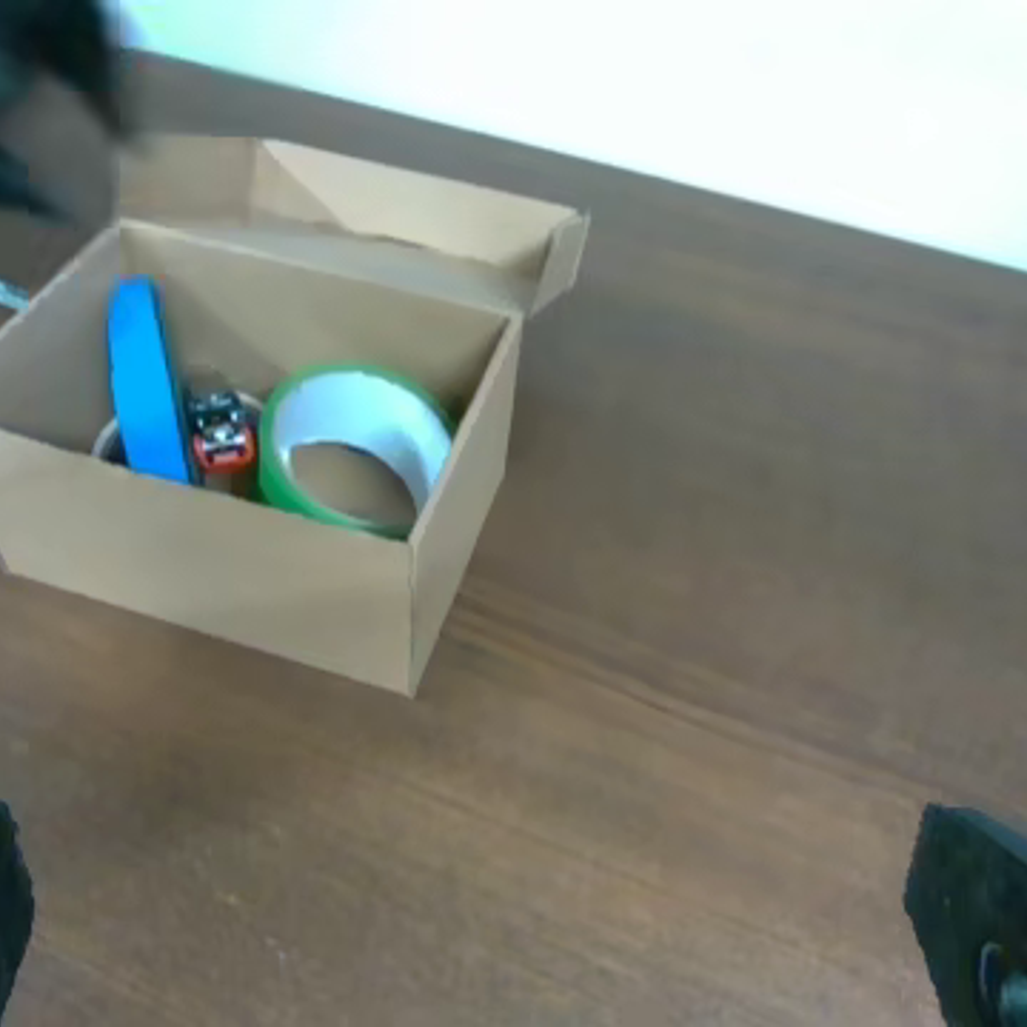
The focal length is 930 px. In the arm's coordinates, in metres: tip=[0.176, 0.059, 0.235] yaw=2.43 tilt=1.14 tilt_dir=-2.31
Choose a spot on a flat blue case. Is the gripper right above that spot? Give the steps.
Flat blue case: at (144, 386)
Where the gripper would land: below the picture
Gap right in the picture ≈ -0.128 m
Gap up in the picture ≈ 0.250 m
Picture right, in the arm's axes = (cos(yaw), sin(yaw)) = (cos(2.43), sin(2.43)) = (-0.757, 0.653)
Picture up, in the arm's axes = (-sin(yaw), cos(yaw)) = (-0.653, -0.757)
Move = gap right · picture right + gap up · picture up = -0.128 · (-0.757, 0.653) + 0.250 · (-0.653, -0.757) = (-0.066, -0.273) m
Target = tip + move = (0.176, 0.059) + (-0.066, -0.273) = (0.110, -0.214) m
Distance to move = √((-0.066)² + (-0.273)²) = 0.281 m
Lined up (within 0.02 m)? 0.281 ≥ 0.02, so no
